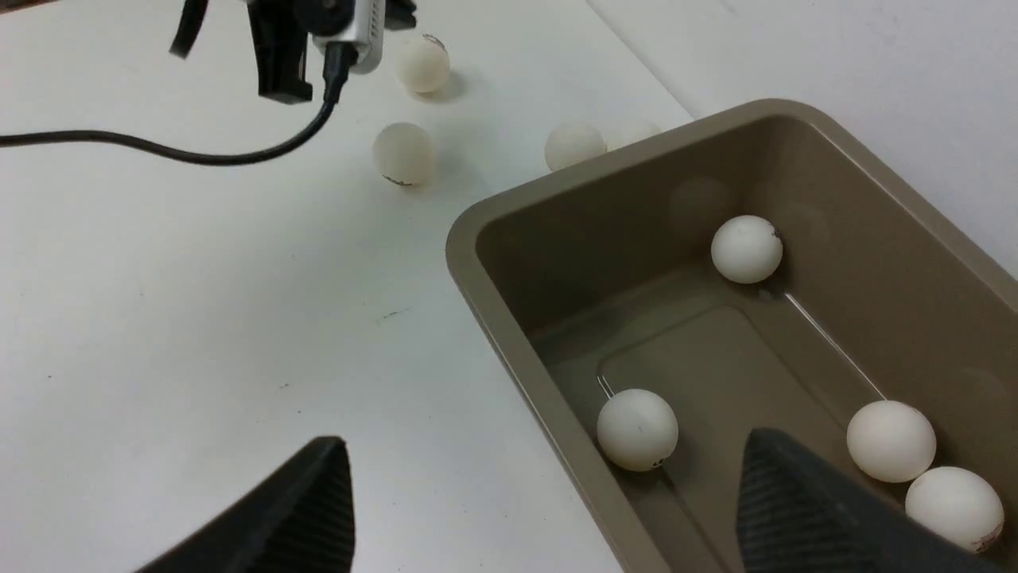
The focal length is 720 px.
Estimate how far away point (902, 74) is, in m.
0.372
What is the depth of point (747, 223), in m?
0.446
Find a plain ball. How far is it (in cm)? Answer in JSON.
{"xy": [892, 438], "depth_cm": 36.0}
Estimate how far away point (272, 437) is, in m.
0.391
